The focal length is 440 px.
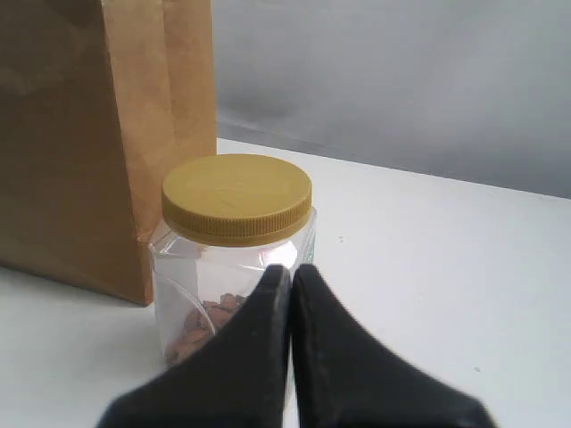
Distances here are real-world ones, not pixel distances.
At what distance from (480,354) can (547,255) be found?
20.8 cm

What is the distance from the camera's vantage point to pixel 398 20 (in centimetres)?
72.4

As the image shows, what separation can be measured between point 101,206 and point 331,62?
563mm

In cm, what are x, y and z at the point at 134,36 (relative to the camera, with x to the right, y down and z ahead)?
(-10.8, -11.6, 31.9)

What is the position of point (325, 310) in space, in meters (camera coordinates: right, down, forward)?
(0.009, 0.025, 0.095)

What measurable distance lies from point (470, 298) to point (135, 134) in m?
0.351

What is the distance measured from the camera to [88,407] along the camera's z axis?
31.4cm

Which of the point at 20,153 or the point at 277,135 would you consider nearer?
the point at 20,153

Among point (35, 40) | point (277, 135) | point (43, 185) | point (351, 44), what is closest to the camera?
point (35, 40)

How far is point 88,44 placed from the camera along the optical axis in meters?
0.303

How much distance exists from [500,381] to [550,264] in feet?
0.678

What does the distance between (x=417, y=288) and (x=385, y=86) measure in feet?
1.452

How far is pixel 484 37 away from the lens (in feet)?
2.241

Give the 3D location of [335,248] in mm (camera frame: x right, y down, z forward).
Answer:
(59, 60, 505)

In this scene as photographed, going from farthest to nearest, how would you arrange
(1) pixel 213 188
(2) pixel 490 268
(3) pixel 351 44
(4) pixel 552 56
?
(3) pixel 351 44 → (4) pixel 552 56 → (2) pixel 490 268 → (1) pixel 213 188

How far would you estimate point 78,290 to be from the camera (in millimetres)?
422

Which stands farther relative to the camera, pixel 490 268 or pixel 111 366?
pixel 490 268

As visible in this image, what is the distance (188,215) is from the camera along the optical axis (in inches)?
9.74

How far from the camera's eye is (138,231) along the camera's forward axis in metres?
0.371

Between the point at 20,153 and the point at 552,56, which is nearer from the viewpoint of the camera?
the point at 20,153

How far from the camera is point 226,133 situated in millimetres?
976

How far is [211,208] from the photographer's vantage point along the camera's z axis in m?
0.250

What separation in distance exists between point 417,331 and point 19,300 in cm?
36.2
